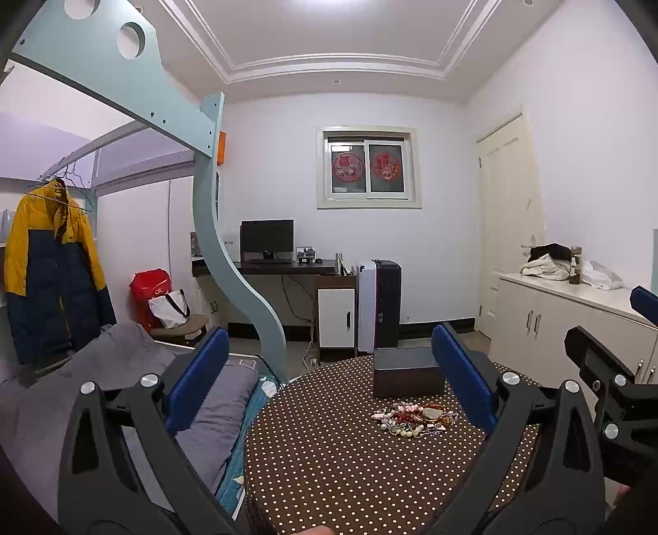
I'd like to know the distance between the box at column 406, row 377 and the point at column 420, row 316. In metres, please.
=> about 2.18 m
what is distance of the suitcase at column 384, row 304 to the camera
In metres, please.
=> about 1.87 m
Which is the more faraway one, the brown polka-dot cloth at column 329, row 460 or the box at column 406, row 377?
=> the box
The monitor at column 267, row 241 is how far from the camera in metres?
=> about 2.29 m
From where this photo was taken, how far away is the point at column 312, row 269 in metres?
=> about 1.88 m
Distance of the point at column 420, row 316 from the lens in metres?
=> about 2.41 m
